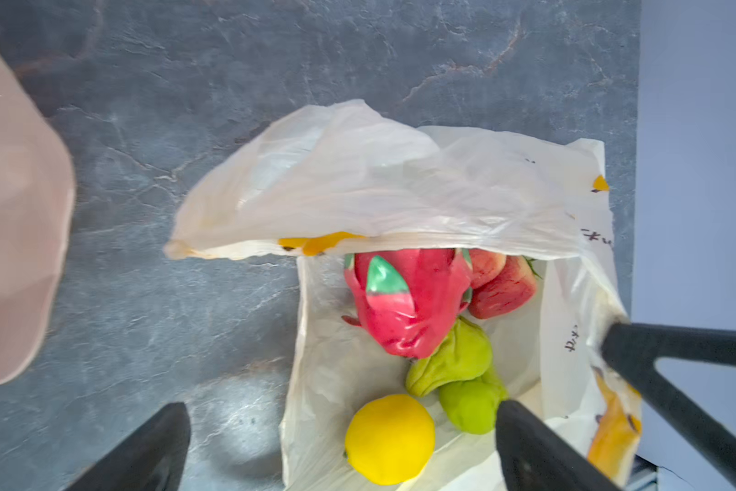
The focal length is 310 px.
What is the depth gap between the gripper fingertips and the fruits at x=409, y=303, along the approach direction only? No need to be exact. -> The fruits at x=409, y=303 is 10cm ahead.
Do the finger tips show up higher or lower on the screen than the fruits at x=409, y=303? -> The finger tips are lower in the camera image.
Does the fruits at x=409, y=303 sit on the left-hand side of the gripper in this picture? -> No.
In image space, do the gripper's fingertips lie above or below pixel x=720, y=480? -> The gripper's fingertips appear above pixel x=720, y=480 in the picture.
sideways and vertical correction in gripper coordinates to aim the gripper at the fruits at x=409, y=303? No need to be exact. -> Move 5cm right and 3cm down.
